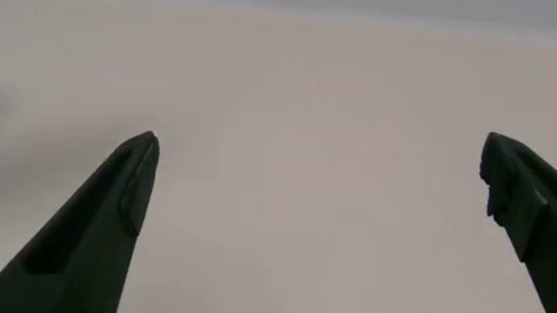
Find the distance between the point at <51, 79> and the camera. Reply in plain English. Estimated at 20.6 in.
Quick one: depth of the point at <153, 279>? Reply in plain English. Depth: 12.9 in.
How far is the point at <541, 30> from me, looking through this camera? Reply in plain English. The camera is 21.6 in from the point at <541, 30>.
Say the depth of the point at <104, 131>. Reply in plain English. Looks like 17.7 in.
Okay, the point at <536, 68> versus the point at <309, 221>: which one's closer to the camera? Reply in plain English. The point at <309, 221> is closer.
Camera-to-point at <400, 85> range? Reply in plain English. Roughly 18.9 in.
